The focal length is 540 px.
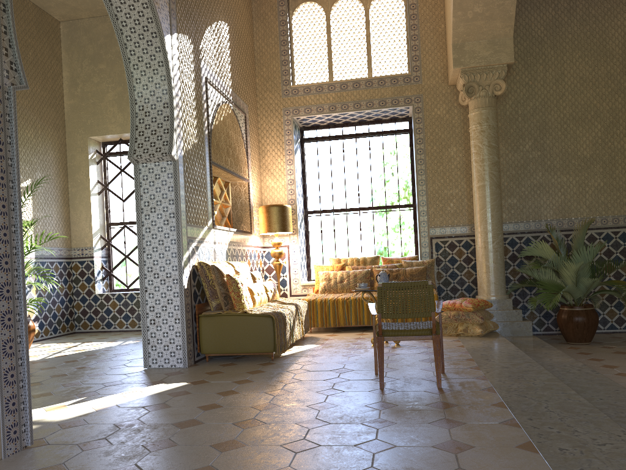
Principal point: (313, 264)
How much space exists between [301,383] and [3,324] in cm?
339

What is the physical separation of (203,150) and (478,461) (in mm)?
7064

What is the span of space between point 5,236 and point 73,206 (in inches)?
395

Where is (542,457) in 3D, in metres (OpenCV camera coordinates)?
(1.63, 1.37, 3.85)

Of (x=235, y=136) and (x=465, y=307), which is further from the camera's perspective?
(x=235, y=136)

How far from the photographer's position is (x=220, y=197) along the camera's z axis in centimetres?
1091

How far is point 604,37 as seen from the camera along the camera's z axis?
1174 cm

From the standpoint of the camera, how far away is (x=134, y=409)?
579cm

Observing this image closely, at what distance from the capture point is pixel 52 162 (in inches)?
524

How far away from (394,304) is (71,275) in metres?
10.4

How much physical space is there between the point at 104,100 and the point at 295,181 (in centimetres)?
536

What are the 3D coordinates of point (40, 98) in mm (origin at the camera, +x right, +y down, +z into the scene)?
(-6523, -3973, 12936)

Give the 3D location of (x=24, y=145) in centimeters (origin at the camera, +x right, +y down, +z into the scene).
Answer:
(-656, -273, 1232)

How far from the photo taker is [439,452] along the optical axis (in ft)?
13.3

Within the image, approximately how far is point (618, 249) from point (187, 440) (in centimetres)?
1064

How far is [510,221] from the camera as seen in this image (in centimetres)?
1208

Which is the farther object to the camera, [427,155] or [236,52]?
[427,155]

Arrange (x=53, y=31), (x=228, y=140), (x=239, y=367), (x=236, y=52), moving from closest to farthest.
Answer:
(x=239, y=367) → (x=228, y=140) → (x=236, y=52) → (x=53, y=31)

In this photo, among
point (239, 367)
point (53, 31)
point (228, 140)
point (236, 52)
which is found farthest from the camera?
point (53, 31)

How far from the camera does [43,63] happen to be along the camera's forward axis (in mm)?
13138

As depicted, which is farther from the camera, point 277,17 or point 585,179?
point 277,17

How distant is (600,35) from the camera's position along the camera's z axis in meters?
11.8

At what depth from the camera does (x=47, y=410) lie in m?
5.94
